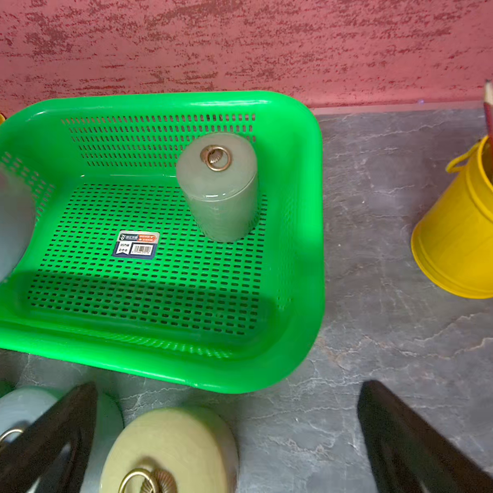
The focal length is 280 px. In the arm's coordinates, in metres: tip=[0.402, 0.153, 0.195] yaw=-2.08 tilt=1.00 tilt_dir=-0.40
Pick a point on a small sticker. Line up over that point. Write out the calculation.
Small sticker: pixel (135, 243)
Where the gripper would land: (257, 410)
Error right in the picture: about -0.140 m
Error up in the picture: about 0.165 m
Picture right, in the arm's axes = (cos(yaw), sin(yaw)) = (cos(-2.08), sin(-2.08)) = (-0.487, -0.873)
Picture up, in the arm's axes = (-sin(yaw), cos(yaw)) = (0.873, -0.487)
Move = error right * picture right + error up * picture up = -0.140 * (-0.487, -0.873) + 0.165 * (0.873, -0.487) = (0.212, 0.042) m
Goal = tip + move = (0.402, 0.153) + (0.212, 0.042) = (0.614, 0.195) m
Length of the move = sqrt(0.212^2 + 0.042^2) = 0.216 m
Lined up to begin with (within 0.02 m)? 0.216 >= 0.02, so no
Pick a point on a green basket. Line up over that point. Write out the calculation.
Green basket: pixel (207, 317)
Where the gripper would land: (257, 410)
Error right in the picture: about -0.048 m
Error up in the picture: about 0.078 m
Picture right, in the arm's axes = (cos(yaw), sin(yaw)) = (cos(-2.08), sin(-2.08)) = (-0.487, -0.873)
Picture up, in the arm's axes = (-sin(yaw), cos(yaw)) = (0.873, -0.487)
Move = error right * picture right + error up * picture up = -0.048 * (-0.487, -0.873) + 0.078 * (0.873, -0.487) = (0.091, 0.004) m
Goal = tip + move = (0.402, 0.153) + (0.091, 0.004) = (0.493, 0.157) m
Length of the move = sqrt(0.091^2 + 0.004^2) = 0.091 m
Lined up to begin with (within 0.02 m)? 0.091 >= 0.02, so no
